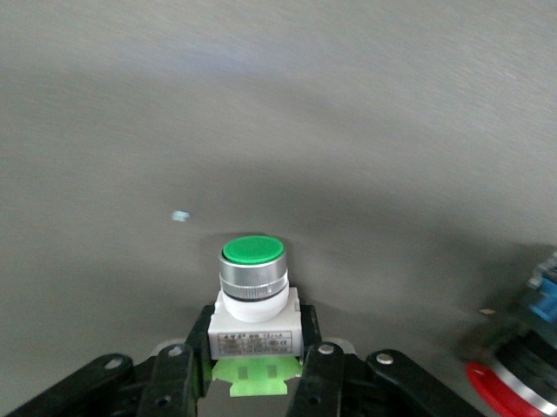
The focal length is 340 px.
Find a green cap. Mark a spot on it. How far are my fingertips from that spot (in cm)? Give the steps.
Where the fingertips would meet: pixel (259, 339), depth ≈ 16.4 cm
Green cap: pixel (248, 249), depth ≈ 13.5 cm
Ahead = object depth − fingertip depth = 13.5 − 16.4 = -2.9 cm
Right of the fingertips ≈ -0.3 cm
Down from the fingertips ≈ -4.7 cm
Total distance = √(ahead² + right² + down²) = √((-2.9)² + (-0.3)² + (-4.7)²) = 5.5 cm
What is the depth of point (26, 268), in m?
0.156
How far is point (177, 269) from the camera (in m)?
0.155
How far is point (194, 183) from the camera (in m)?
0.142
